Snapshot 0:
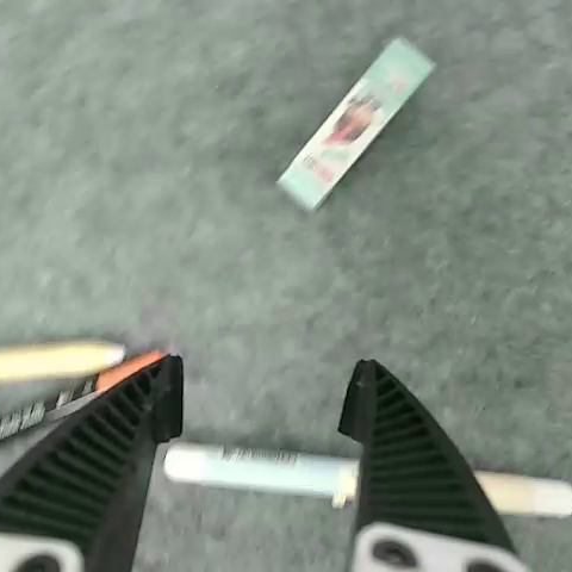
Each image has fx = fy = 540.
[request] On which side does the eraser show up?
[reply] right
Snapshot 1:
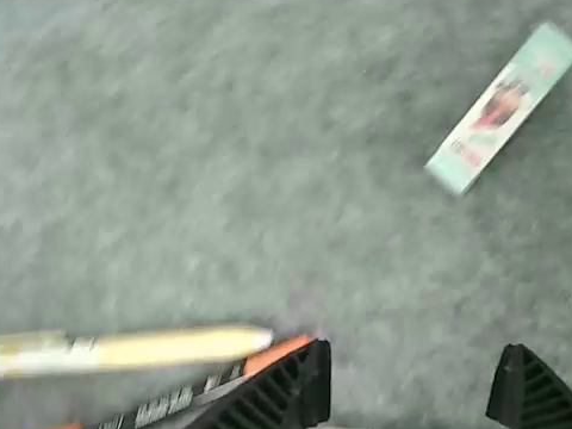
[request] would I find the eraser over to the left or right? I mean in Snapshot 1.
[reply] right
